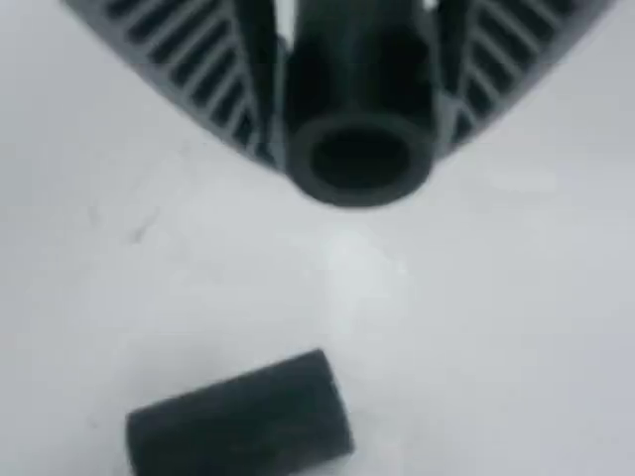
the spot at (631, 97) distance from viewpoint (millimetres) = 158
